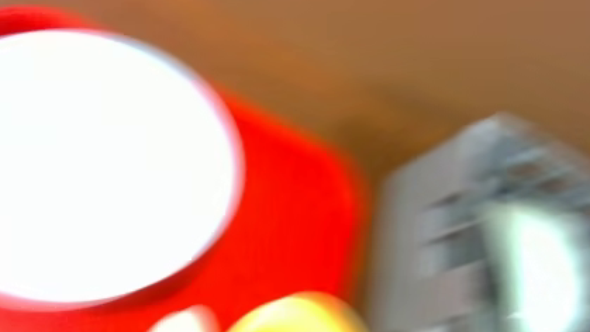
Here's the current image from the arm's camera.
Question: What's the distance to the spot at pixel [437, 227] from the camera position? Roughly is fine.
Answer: 33 centimeters

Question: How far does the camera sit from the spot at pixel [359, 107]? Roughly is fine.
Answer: 46 centimeters

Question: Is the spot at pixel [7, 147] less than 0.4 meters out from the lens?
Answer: yes

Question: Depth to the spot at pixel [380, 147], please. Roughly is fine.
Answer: 45 centimeters

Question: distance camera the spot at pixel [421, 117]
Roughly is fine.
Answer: 47 centimeters

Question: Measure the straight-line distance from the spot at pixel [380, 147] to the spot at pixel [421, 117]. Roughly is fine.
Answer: 6 centimeters

